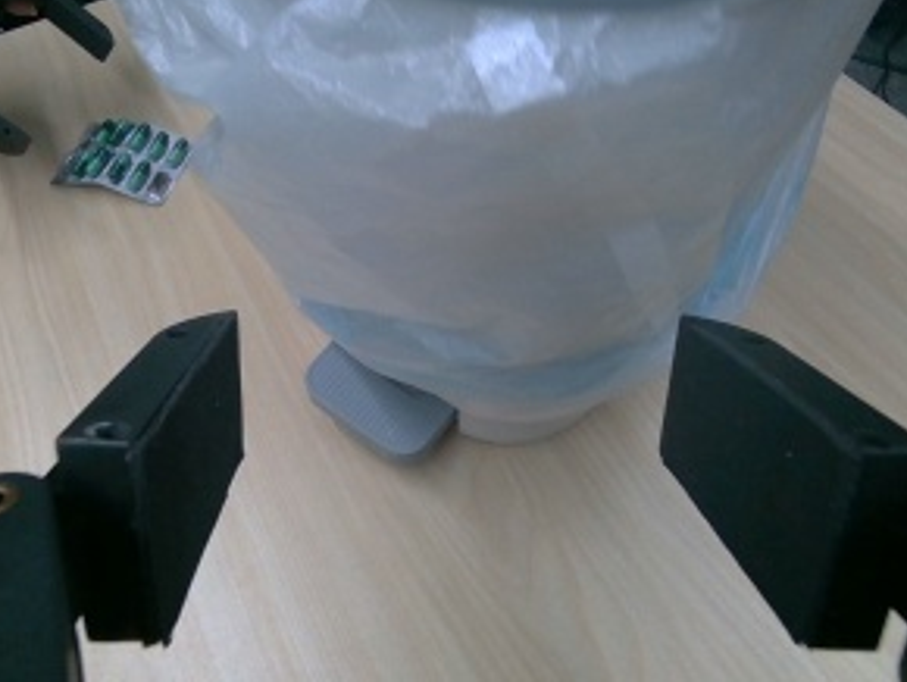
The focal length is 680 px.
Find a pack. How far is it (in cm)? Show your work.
Pixel: (123, 161)
Edges: (77, 148), (183, 171)
Apparent size = sqrt((183 - 77)**2 + (171 - 148)**2) = 108 px
True size ~ 7.3 cm
Depth = focal length * true size / apparent size = 680 * 7.3 / 108 = 46.0 cm
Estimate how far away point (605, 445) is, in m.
0.32
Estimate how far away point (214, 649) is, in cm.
28.4
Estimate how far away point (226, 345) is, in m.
0.09
